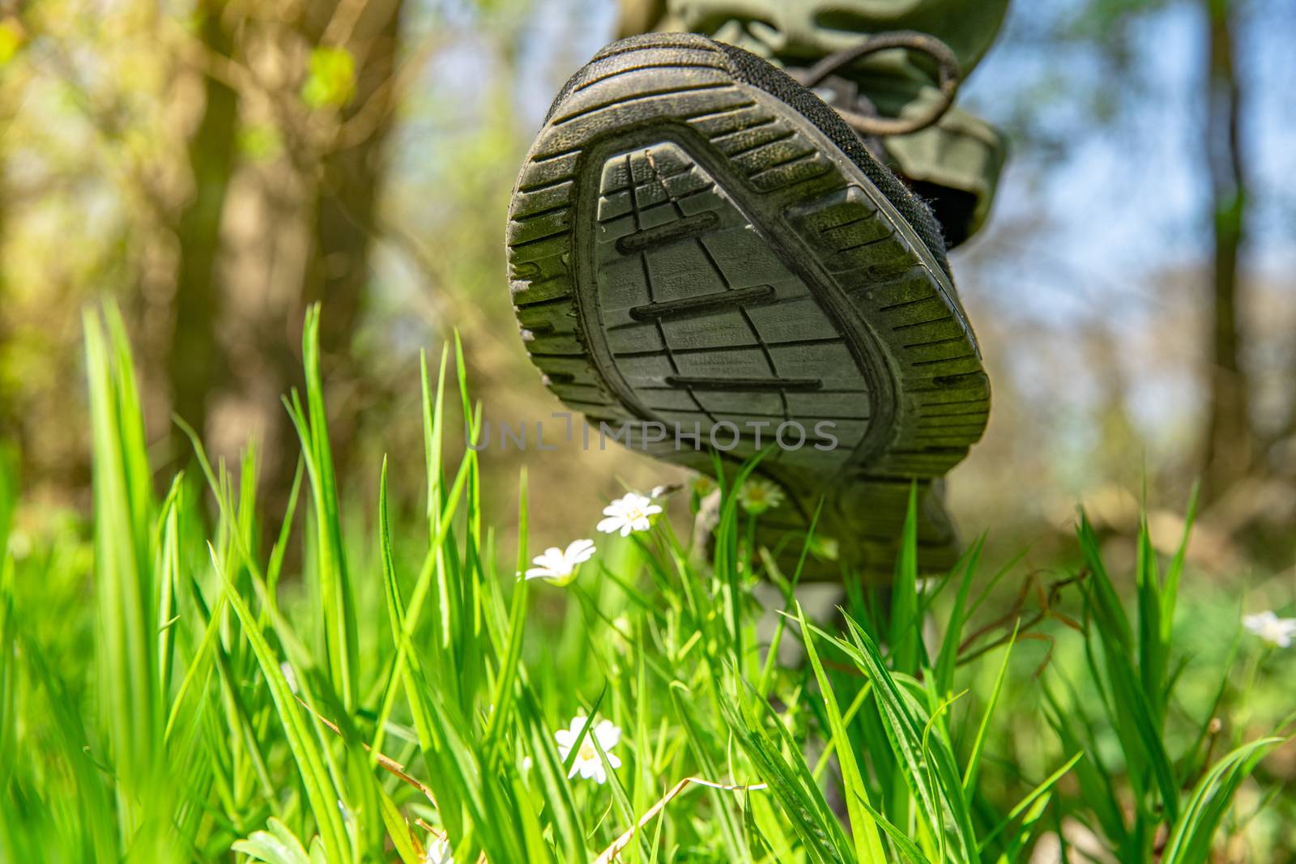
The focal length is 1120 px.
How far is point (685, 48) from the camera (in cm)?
27.4
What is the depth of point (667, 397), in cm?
32.8
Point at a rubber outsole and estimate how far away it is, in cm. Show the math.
Pixel: (740, 294)
Endpoints: (557, 100), (954, 555)
Apparent span = sqrt((954 - 557)^2 + (555 - 100)^2) = 604 px
Real span: about 15.8 cm
Depth = focal length * real span / apparent span = 1120 * 15.8 / 604 = 29.3 cm
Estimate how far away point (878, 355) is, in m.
0.298
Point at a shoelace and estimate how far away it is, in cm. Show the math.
Pixel: (874, 48)
Endpoints: (801, 84), (958, 78)
Apparent span = sqrt((958 - 801)^2 + (84 - 78)^2) = 157 px
Real span: about 4.9 cm
Depth = focal length * real span / apparent span = 1120 * 4.9 / 157 = 35.0 cm
